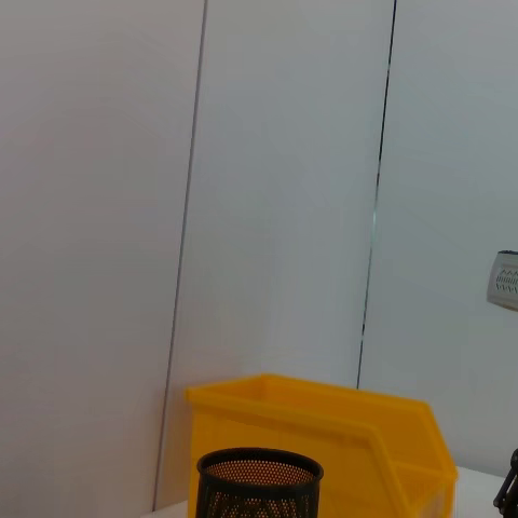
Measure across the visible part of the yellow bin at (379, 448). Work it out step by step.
Actual span ≈ 23.5 cm
Opposite edges: (191, 445), (445, 447)
Span in pixels = √((445 - 191)² + (447 - 445)²) = 254 px
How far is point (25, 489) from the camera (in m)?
0.50
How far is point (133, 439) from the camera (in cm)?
58.9
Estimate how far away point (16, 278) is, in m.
0.48
